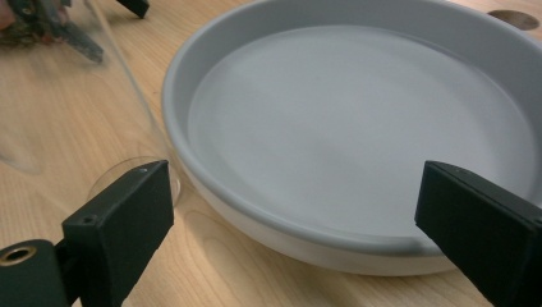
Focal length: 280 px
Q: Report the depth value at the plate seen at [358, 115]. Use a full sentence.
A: Looking through the camera, the plate seen at [358, 115] is about 19.9 cm away.
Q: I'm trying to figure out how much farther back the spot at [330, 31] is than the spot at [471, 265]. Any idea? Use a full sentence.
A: The offset in depth of the spot at [330, 31] relative to the spot at [471, 265] is 19.5 cm.
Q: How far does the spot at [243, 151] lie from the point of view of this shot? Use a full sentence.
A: The camera sees the spot at [243, 151] at a depth of 18.1 cm.
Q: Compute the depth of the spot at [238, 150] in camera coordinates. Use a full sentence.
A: The z-distance from the camera to the spot at [238, 150] is 18.1 cm.
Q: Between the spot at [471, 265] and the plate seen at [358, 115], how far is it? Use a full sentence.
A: The actual distance between the plate seen at [358, 115] and the spot at [471, 265] is close to 13.8 cm.
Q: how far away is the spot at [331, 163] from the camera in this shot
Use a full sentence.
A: From where the picture was taken, the spot at [331, 163] is about 17.5 cm away.
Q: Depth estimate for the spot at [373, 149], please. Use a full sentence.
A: In camera coordinates, the spot at [373, 149] has a depth of 18.1 cm.
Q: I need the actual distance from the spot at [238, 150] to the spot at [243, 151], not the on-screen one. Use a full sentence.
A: The real-world distance between the spot at [238, 150] and the spot at [243, 151] is approximately 0.3 cm.
